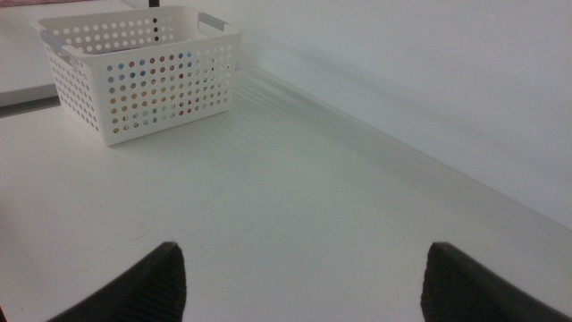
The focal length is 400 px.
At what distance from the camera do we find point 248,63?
98.5cm

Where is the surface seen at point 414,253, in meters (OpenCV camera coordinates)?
(0.155, 0.112, 0.490)

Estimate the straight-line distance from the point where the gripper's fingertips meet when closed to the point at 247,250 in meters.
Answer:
0.352

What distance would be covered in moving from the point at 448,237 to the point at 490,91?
22.9cm

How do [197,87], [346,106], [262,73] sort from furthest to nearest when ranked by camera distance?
1. [262,73]
2. [346,106]
3. [197,87]

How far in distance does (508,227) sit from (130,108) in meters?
0.556

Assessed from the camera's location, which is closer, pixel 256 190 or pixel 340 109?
pixel 256 190

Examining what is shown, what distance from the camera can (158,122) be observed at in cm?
64.2

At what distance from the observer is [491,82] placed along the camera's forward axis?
587 millimetres

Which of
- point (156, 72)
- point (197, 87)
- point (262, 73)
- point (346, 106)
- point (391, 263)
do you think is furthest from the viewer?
point (262, 73)

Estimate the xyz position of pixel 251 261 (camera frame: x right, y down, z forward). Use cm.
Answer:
(-3.8, 11.1, 44.7)

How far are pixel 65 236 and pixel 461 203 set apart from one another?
1.696 feet

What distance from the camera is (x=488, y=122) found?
1.997 feet

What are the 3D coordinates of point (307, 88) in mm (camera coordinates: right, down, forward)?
(45, -153, 867)

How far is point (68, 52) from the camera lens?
512 millimetres

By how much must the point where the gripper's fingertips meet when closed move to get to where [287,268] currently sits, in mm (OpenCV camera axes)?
(-5, 87, 326)

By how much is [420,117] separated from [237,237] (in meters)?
0.392

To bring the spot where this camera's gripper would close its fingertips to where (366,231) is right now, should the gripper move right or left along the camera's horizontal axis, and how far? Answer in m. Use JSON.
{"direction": "right", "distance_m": 0.096}

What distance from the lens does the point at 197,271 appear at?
0.427 m

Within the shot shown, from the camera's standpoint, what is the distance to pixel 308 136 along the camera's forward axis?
69.8 cm

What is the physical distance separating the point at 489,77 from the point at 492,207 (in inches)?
7.38

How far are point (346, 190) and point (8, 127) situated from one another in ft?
1.694

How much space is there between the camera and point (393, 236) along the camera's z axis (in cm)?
51.0

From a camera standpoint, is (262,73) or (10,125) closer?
(10,125)

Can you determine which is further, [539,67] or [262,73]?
[262,73]

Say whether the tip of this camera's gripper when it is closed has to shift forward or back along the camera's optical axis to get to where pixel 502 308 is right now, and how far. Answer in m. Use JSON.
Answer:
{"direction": "back", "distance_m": 0.038}

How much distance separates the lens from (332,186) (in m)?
0.585
